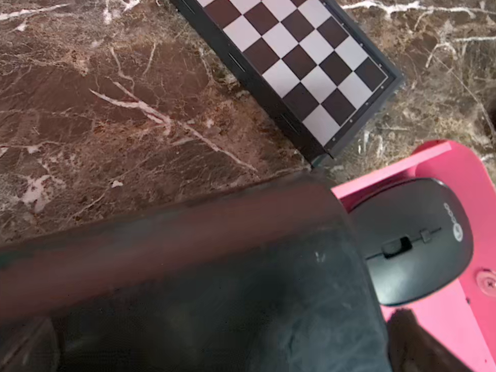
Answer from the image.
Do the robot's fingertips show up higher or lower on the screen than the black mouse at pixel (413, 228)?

lower

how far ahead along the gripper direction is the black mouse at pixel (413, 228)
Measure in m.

0.08 meters

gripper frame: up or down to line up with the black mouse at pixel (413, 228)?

down

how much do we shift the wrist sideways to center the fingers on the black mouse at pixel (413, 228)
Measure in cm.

right by 10 centimeters

